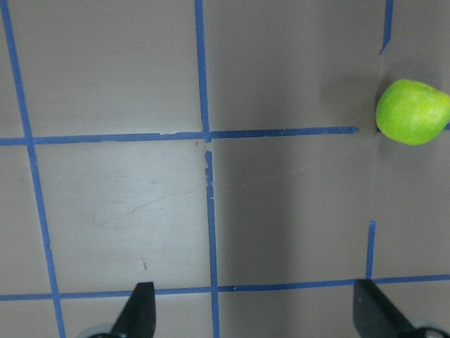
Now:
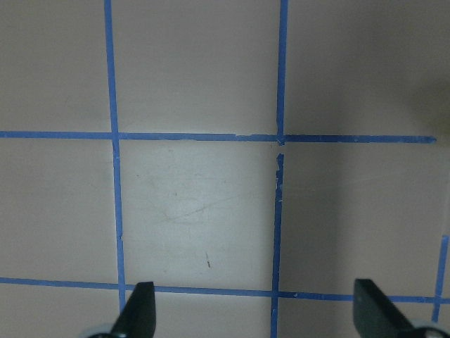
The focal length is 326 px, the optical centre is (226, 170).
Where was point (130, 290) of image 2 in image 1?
[66, 299]
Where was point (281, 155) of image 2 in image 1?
[209, 153]
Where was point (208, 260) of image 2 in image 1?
[144, 262]
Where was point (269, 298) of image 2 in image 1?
[209, 293]
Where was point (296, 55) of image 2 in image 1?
[216, 47]
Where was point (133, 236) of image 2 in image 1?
[62, 245]
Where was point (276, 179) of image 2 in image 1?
[206, 176]
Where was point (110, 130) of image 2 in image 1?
[22, 135]
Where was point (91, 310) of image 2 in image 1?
[27, 322]
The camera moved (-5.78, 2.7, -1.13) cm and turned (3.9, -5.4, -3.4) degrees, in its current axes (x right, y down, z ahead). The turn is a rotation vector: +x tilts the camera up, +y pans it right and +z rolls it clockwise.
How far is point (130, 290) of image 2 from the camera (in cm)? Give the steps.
Same point in image 1: (66, 299)
Lens distortion: small
With the camera's turn undone = (66, 299) rotated by (-3.9, 5.4, 3.4) degrees = (91, 311)
Disparity in x = 91 − 130 = -39 px
Pixels from centre = 91 − 226 = -135 px
Depth = (focal length × move right − pixels from centre × move ahead) / disparity = (326 × (-5.78) − (-135) × (-1.13)) / (-39) = (-1884.28 − 152.55) / (-39) = -2036.83 / (-39) = 52.2 cm
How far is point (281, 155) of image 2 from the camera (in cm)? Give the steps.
Same point in image 1: (209, 153)
Lens distortion: small
With the camera's turn undone = (209, 153) rotated by (-3.9, 5.4, 3.4) degrees = (240, 175)
Disparity in x = 240 − 281 = -41 px
Pixels from centre = 240 − 226 = 14 px
Depth = (focal length × move right − pixels from centre × move ahead) / disparity = (326 × (-5.78) − 14 × (-1.13)) / (-41) = (-1884.28 − (-15.82)) / (-41) = -1868.46 / (-41) = 45.6 cm
